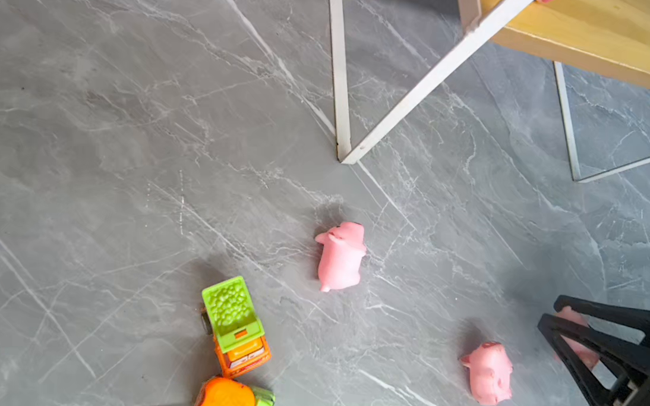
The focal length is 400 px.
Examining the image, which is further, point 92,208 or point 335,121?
point 335,121

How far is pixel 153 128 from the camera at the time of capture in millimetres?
272

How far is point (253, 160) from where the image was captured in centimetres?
29.3

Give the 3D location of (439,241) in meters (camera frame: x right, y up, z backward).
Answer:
(0.099, -0.031, -0.338)

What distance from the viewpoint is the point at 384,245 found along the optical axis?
31.6cm

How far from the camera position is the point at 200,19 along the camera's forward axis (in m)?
0.302

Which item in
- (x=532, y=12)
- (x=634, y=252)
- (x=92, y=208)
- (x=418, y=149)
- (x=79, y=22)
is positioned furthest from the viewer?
(x=634, y=252)

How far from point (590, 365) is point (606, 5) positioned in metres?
0.231

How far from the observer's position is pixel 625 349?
0.250 meters

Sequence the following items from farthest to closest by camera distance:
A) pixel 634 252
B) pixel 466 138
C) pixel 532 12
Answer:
pixel 634 252
pixel 466 138
pixel 532 12

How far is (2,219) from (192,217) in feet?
0.321

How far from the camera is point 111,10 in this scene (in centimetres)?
28.0

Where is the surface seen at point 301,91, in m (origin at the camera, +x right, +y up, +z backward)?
(-0.018, 0.082, -0.320)

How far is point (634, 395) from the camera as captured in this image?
0.244 metres

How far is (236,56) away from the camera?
0.306 meters

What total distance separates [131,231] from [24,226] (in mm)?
53

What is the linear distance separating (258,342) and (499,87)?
1.120ft

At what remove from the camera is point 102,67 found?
0.269 meters

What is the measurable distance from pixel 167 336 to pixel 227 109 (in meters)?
0.149

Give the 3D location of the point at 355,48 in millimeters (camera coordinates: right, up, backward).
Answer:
(27, 126, -350)

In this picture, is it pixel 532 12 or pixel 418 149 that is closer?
pixel 532 12

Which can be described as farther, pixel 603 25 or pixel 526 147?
pixel 526 147

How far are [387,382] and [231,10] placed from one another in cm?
28.7
